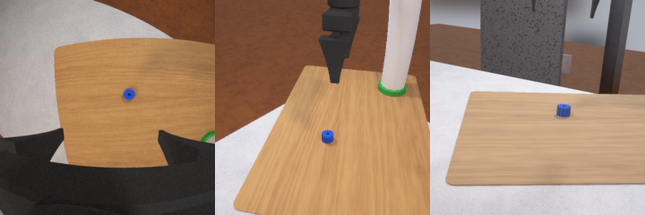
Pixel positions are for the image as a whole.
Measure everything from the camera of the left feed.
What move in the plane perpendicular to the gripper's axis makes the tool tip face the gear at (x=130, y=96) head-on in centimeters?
3.8 cm to the right, 2.6 cm up
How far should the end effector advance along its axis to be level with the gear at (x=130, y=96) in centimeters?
18.8 cm
